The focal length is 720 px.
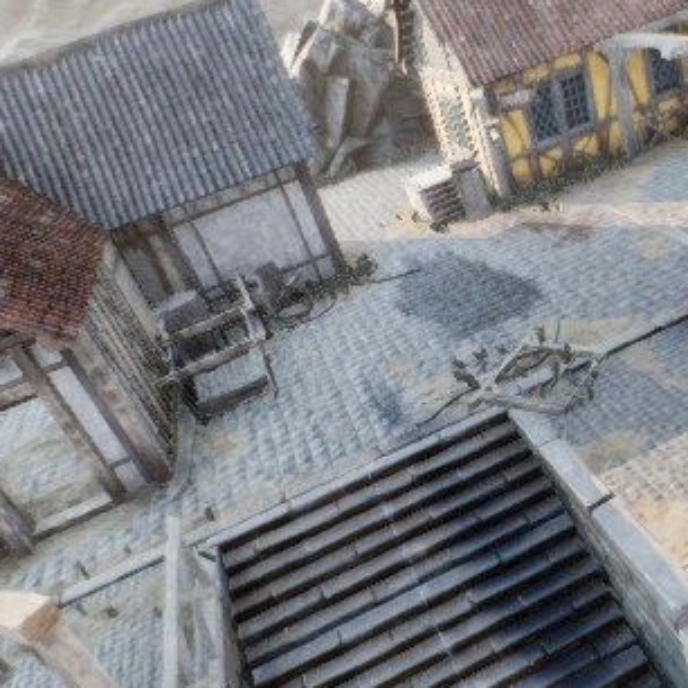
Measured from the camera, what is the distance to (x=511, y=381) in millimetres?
10701

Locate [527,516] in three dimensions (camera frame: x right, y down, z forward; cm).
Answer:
(252, 234, 946)

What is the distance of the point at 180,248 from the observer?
15.8 metres

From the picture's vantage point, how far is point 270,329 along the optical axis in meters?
15.7

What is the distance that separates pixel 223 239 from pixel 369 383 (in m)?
5.54

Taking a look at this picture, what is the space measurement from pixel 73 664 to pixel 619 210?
1306 centimetres

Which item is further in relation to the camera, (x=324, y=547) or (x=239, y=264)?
(x=239, y=264)

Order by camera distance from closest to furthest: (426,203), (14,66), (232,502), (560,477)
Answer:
(560,477)
(232,502)
(14,66)
(426,203)

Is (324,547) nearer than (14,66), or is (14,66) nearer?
(324,547)

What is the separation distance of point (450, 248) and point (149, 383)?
7024 mm

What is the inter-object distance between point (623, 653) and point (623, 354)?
4181 mm

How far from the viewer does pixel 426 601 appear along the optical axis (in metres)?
9.19

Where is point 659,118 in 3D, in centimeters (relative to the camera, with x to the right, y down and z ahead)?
(792, -567, 1698)

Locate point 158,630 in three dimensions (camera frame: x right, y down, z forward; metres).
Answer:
(-2.12, 3.42, 9.05)

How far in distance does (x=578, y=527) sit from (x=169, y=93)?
11578mm

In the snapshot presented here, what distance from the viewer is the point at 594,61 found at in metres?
16.2

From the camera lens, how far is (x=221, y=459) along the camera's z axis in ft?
39.0

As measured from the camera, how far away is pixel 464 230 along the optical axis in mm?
16701

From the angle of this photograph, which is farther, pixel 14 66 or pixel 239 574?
pixel 14 66

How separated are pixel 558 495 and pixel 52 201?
1097 centimetres

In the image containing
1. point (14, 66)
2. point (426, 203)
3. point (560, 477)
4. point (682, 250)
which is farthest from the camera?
point (426, 203)

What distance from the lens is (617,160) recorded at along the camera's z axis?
56.0 feet

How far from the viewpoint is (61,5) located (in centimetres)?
6800
